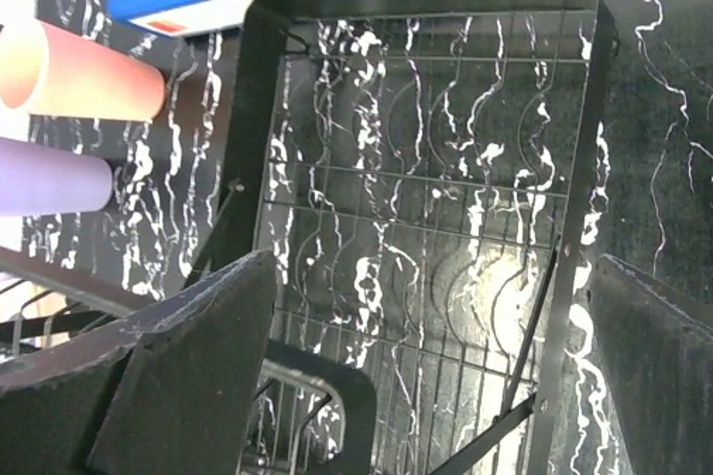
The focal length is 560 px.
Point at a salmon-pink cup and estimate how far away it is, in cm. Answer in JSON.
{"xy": [55, 72], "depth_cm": 47.7}
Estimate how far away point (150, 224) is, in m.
0.588
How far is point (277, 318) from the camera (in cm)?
50.0
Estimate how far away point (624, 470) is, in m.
0.359
